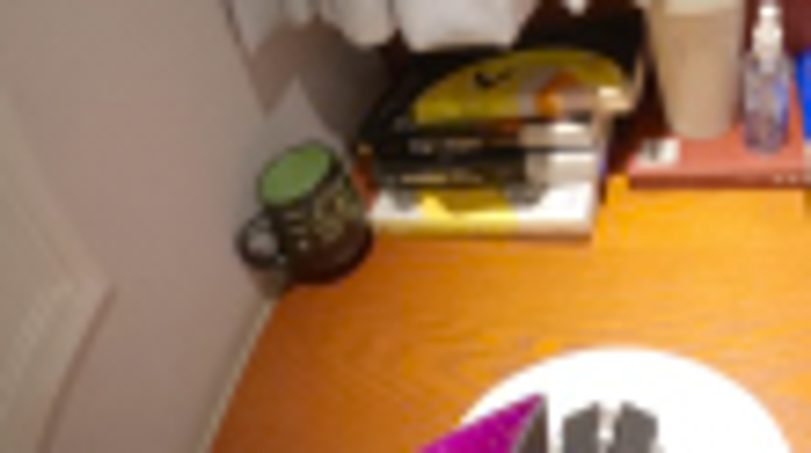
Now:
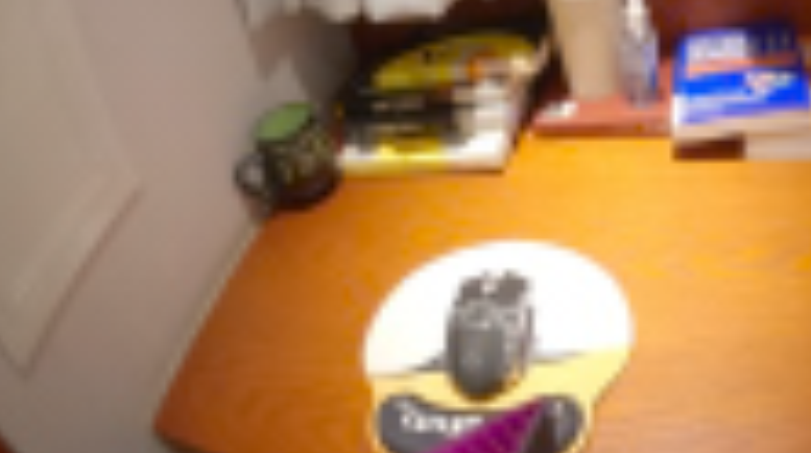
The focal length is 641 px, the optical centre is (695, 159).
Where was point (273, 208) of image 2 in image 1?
[289, 279]
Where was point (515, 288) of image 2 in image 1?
[641, 434]
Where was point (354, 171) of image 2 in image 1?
[389, 230]
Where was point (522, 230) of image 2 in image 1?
[628, 328]
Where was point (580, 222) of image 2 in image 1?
[706, 318]
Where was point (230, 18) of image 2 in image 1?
[218, 39]
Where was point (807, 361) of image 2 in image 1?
out of view
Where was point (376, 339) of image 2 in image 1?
out of view
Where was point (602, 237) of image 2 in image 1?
[739, 342]
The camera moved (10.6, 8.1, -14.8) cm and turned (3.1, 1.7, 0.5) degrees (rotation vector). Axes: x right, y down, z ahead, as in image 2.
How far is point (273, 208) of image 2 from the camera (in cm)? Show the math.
Match in image 1: (289, 279)
Lens distortion: too large to triangulate
Depth ≈ 63.7 cm
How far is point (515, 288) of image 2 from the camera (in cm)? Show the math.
Match in image 1: (641, 434)
Lens distortion: too large to triangulate
Depth ≈ 50.2 cm
